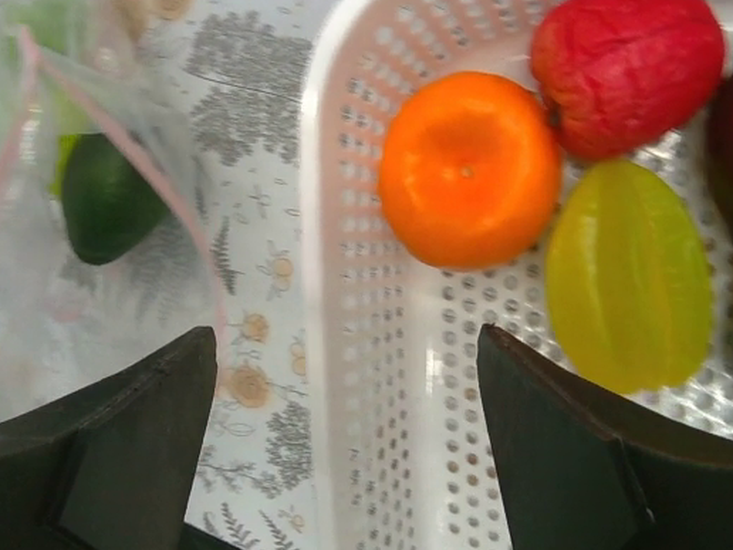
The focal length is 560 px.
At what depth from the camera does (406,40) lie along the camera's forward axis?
23.7cm

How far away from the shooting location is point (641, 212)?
0.220m

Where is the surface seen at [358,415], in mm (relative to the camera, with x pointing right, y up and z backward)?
(-4, -65, -258)

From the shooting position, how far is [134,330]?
1.266 feet

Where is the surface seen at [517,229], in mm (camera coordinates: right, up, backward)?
(61, 18, -228)

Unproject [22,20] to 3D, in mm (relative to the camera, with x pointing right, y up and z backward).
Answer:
(-248, 183, -389)

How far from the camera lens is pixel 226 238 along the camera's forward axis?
348mm

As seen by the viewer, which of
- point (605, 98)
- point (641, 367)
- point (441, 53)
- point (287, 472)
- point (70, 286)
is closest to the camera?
point (605, 98)

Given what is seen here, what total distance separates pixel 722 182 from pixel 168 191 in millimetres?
269

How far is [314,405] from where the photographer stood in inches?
9.33

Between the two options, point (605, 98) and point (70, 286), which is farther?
point (70, 286)

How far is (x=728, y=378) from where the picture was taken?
0.828ft

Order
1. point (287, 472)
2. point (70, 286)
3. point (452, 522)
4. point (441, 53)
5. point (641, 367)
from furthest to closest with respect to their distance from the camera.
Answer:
point (70, 286)
point (287, 472)
point (452, 522)
point (441, 53)
point (641, 367)

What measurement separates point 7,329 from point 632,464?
1.601 ft

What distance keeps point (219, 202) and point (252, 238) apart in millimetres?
32

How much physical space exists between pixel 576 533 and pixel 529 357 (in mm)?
40

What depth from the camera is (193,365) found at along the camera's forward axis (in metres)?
0.128

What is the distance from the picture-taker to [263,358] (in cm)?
34.8

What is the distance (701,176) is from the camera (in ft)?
0.806

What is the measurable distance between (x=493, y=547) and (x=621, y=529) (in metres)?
0.259

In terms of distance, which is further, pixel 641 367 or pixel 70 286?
pixel 70 286

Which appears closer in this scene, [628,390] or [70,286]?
[628,390]
